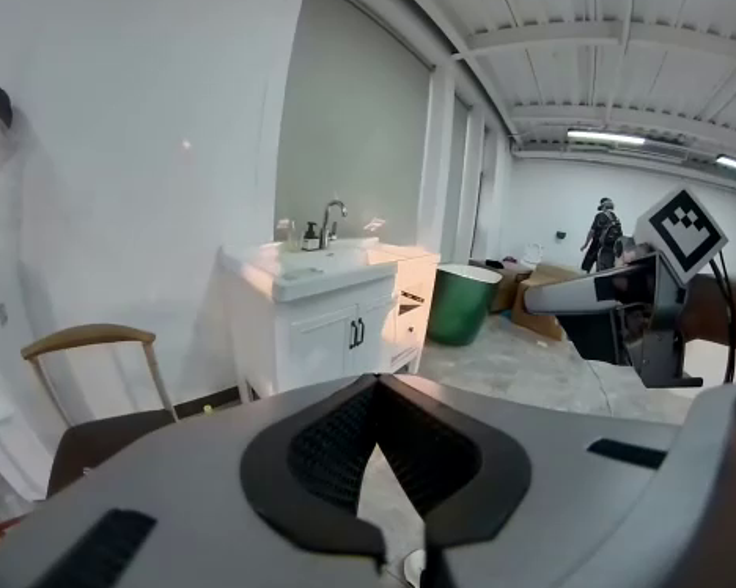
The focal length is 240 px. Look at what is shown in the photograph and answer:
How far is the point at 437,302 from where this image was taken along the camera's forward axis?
171.8cm

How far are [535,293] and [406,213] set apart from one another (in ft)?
6.758

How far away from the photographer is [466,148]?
2.741 metres

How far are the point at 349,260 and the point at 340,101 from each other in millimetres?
1061

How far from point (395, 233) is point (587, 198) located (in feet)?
14.650

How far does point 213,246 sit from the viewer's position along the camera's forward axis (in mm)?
869

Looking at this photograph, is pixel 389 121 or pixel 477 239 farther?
pixel 477 239

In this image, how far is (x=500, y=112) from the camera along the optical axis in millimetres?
2776

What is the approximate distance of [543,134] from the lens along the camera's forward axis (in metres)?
3.382

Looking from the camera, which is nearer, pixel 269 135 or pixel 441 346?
pixel 269 135

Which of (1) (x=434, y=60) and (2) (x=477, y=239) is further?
(2) (x=477, y=239)

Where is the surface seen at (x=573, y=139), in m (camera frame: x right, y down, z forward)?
(4.148, -2.913, 3.155)

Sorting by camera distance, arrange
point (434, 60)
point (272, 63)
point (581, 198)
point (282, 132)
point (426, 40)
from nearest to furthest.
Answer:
point (272, 63) < point (282, 132) < point (426, 40) < point (434, 60) < point (581, 198)

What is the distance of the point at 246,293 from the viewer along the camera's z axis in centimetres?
78.0

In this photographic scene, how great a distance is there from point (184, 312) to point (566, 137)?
6.147 meters

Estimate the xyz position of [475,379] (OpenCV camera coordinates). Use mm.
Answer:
(721, 601, 1526)

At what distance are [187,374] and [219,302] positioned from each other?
37.1 centimetres

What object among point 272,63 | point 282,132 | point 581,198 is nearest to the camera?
point 272,63

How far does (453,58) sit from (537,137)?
323.5 cm

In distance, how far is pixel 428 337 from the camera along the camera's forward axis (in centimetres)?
196.3

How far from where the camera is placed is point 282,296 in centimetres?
61.6

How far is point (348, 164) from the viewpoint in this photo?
1433mm

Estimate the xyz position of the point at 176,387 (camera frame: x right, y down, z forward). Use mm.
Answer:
(-851, 453, 899)
